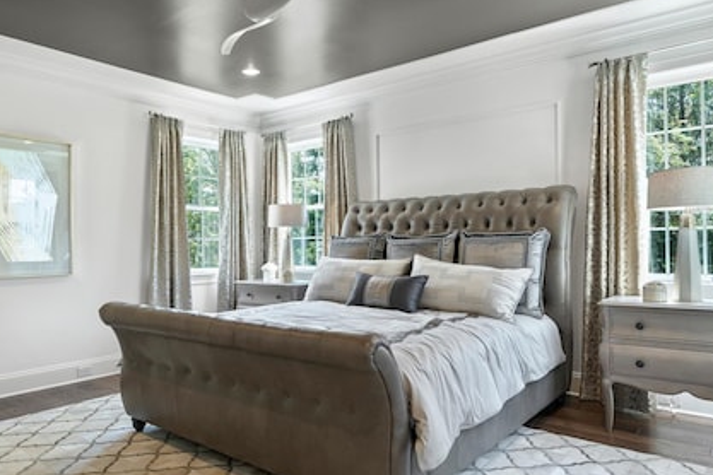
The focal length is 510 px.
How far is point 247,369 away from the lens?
2412 millimetres

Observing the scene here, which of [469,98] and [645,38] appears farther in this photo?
[469,98]

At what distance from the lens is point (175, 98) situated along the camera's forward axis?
5.18 meters

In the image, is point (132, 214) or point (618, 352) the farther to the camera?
point (132, 214)

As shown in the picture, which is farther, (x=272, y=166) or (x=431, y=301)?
(x=272, y=166)

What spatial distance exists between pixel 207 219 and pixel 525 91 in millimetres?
3534

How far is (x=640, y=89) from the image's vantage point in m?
3.70

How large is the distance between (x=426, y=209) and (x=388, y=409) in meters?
2.73

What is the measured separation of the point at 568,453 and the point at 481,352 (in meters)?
0.84

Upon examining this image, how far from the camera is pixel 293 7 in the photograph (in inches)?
131

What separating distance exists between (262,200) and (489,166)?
2.77 m

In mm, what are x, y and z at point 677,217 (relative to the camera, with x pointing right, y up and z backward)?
(2268, 138, -3762)

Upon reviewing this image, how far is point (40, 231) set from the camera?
4.13 metres

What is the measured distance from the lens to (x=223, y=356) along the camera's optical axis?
2479 millimetres

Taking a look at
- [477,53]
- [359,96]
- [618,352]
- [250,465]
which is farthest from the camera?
[359,96]

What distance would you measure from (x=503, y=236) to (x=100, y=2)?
10.2 ft

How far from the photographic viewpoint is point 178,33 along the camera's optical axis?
366cm

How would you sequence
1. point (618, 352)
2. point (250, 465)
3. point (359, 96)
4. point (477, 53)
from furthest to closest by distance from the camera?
point (359, 96), point (477, 53), point (618, 352), point (250, 465)

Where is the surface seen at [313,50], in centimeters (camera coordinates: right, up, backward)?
(-35, 150, -410)

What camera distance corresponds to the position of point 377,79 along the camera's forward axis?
4.88 metres

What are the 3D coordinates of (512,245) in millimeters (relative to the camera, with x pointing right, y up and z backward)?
(1091, -55, -3684)

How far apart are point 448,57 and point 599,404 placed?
292 centimetres

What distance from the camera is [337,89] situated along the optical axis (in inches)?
204
